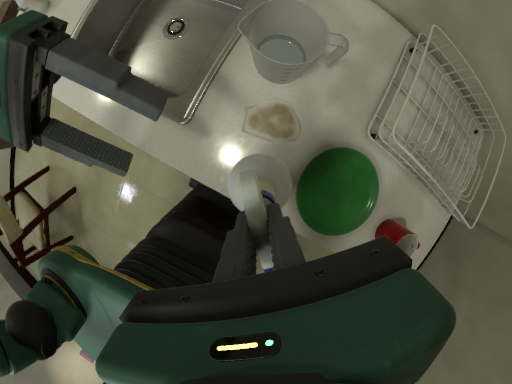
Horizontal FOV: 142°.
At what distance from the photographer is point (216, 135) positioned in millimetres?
407

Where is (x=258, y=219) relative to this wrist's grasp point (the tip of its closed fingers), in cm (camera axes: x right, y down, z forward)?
(-0.3, -0.5, -3.9)

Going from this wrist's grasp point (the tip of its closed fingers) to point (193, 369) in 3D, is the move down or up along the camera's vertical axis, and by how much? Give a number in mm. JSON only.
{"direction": "down", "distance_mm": 20}

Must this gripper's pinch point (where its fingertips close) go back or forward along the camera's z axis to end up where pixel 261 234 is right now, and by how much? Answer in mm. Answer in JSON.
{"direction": "back", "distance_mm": 38}

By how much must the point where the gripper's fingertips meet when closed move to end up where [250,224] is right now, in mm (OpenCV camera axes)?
(-9, -1, -38)

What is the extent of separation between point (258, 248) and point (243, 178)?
5.4 centimetres

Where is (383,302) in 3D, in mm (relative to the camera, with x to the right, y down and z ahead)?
(33, 29, 41)

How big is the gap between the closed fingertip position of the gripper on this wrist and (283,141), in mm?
264

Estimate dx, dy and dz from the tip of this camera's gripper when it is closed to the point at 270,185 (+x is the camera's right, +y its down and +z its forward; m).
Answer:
(0.013, -0.032, 0.069)

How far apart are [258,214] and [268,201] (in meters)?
0.050

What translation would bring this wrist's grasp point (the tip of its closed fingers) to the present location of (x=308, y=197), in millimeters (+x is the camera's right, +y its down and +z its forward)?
(107, -13, 247)

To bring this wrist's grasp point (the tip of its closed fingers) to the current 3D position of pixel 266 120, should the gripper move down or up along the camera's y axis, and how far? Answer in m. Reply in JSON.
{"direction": "up", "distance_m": 0.168}

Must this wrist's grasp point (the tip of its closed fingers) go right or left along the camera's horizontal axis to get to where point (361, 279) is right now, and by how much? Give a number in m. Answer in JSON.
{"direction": "right", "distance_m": 0.027}

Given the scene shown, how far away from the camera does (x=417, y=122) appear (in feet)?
1.267

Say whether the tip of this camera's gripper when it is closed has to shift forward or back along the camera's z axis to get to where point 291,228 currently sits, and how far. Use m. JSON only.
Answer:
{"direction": "back", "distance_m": 0.061}

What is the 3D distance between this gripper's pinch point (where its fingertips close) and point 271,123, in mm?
271

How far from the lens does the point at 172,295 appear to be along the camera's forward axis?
2.77 inches

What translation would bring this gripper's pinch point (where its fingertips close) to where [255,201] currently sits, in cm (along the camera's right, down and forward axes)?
(-0.5, -1.8, -3.8)

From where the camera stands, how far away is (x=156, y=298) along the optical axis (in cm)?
7.0
